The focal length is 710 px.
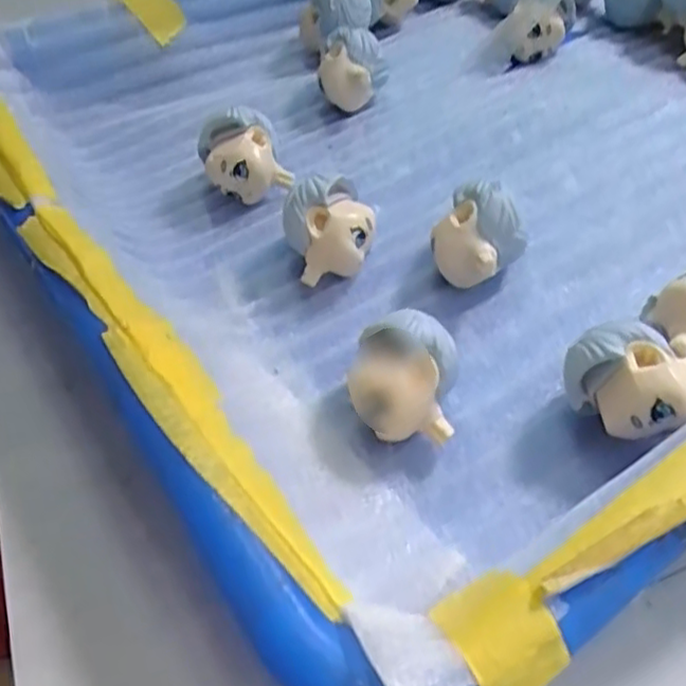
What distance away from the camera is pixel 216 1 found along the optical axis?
269 millimetres

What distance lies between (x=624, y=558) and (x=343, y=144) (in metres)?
0.161

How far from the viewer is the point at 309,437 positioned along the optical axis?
0.159m

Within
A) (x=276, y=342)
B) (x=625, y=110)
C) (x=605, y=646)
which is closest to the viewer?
(x=605, y=646)

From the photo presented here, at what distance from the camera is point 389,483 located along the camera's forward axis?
0.155m

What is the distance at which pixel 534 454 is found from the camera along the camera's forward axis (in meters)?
0.159

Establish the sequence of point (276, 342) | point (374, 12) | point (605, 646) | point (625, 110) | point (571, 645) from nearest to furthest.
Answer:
point (571, 645)
point (605, 646)
point (276, 342)
point (625, 110)
point (374, 12)

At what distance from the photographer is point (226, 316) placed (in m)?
0.185

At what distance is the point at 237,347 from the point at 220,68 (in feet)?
0.472

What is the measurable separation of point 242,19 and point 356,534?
212 millimetres

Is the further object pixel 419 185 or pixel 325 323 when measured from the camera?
pixel 419 185

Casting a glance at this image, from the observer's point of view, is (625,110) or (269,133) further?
(625,110)

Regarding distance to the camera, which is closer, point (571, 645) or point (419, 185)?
point (571, 645)

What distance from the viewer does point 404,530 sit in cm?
14.7

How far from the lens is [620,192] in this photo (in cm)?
21.6

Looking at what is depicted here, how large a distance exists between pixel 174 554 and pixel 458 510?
0.059m

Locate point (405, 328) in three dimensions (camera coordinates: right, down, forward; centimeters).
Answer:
(1.4, -0.3, 15.4)

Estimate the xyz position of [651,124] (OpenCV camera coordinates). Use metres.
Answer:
(0.101, -0.072, 0.234)

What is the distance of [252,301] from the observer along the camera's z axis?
19.0 centimetres

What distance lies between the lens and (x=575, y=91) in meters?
0.248

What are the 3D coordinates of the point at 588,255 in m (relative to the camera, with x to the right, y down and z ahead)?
(0.068, -0.024, 0.199)

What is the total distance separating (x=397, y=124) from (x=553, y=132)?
51 mm
